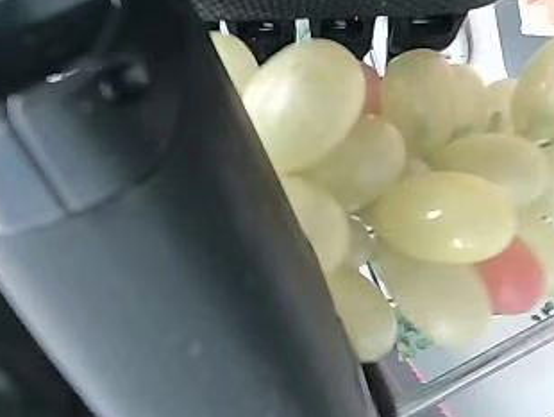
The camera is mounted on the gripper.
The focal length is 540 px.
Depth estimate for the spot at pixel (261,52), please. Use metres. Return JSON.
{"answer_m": 0.126}

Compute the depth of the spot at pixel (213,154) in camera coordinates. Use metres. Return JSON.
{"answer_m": 0.063}

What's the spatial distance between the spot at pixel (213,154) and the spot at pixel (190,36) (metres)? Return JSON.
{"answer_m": 0.014}

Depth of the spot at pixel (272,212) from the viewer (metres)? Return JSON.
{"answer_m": 0.073}

